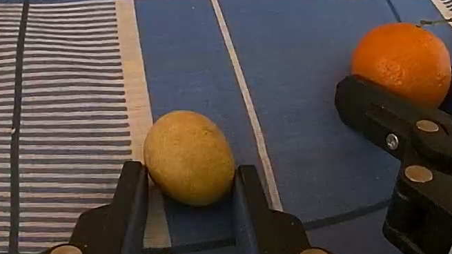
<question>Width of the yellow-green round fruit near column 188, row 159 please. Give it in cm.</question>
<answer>2.3 centimeters.</answer>
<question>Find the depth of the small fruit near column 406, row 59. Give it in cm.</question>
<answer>13.6 centimeters.</answer>
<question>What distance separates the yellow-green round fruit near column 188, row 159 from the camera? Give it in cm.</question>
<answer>11.2 centimeters.</answer>
